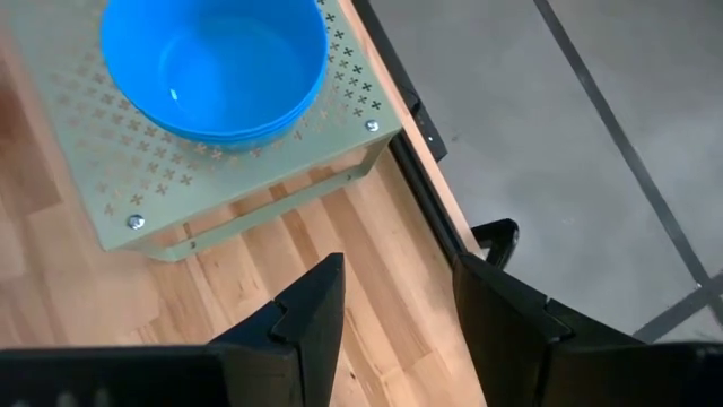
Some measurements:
Is the surface at (523, 133) less than 100 centimeters away from where the picture was taken? Answer yes or no.
Answer: No.
For the surface at (87, 71) and the surface at (367, 357), which is farther from the camera?
Answer: surface at (367, 357)
How far into the scene is the surface at (594, 317), counting from the camera? [centimetres] Number only.
Answer: 136.6
In this picture, how far from the camera is the surface at (107, 197)? [centimetres] Number only.
Answer: 22.8
What's the distance to the surface at (503, 338) from the camera position? [centimetres] Number only.
Answer: 7.4
Distance of the surface at (285, 24) from camera < 30 centimeters? Answer yes or no.
Answer: Yes.
Say how far the surface at (367, 357) is from the surface at (594, 317). [centimetres] Number only.
Answer: 134.2
